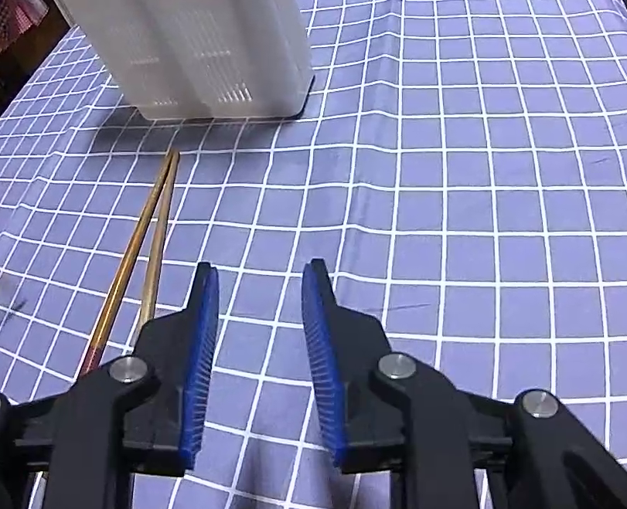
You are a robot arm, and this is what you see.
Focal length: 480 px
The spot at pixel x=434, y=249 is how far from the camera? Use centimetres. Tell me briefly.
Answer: Maybe 23.0 cm.
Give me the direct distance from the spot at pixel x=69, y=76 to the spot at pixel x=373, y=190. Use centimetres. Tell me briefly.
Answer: Best guess: 35.5 cm.
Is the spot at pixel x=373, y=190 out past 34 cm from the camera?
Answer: No.
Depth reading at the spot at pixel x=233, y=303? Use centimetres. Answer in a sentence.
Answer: It's 24.0 cm away.
